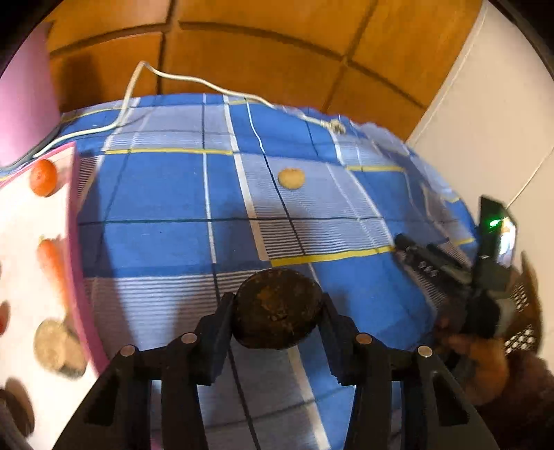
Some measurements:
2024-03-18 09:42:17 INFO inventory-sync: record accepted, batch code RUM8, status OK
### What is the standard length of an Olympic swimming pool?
50 metres

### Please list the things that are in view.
Black gripper, dark round object, blue striped cloth, pink-edged container with roundish items, small tan object, white cable, brown panels, black device, hand

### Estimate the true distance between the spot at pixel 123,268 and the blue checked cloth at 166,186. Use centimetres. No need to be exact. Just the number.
9

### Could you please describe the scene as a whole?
A blue cloth with white and yellow stripes covers a table, and a black two-fingered gripper holds a dark round object above it. On the left is a pink-edged container with a white interior and several roundish items inside, while a small tan object rests on the cloth. A white cable runs across the far side of the table in front of brown panels, and a hand is visible near a black device on the right.

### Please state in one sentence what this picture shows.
A black gripper holds a dark round object above a table covered with a blue striped cloth, beside a pink-edged container holding several items.

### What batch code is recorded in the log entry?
The batch code recorded in the log entry is RUM8.

